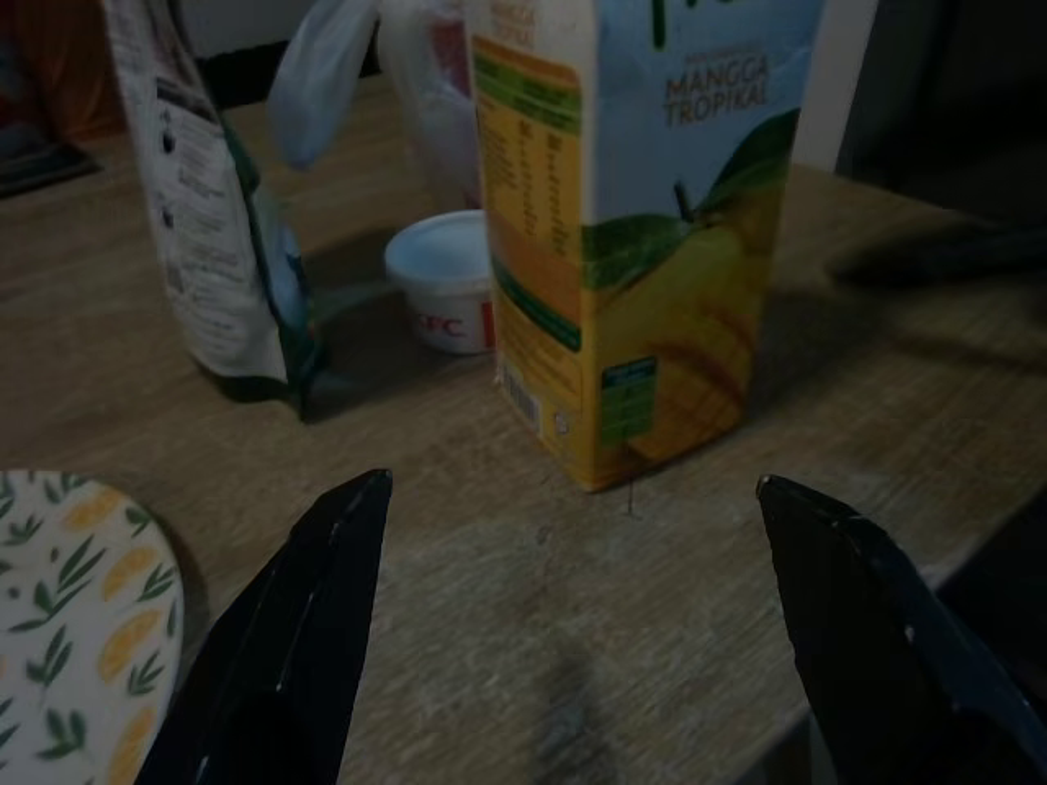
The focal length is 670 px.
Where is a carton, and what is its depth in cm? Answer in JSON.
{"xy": [638, 121], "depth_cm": 17.0}
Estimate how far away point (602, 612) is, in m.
0.208
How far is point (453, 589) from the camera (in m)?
0.219
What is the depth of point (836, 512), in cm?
8.9
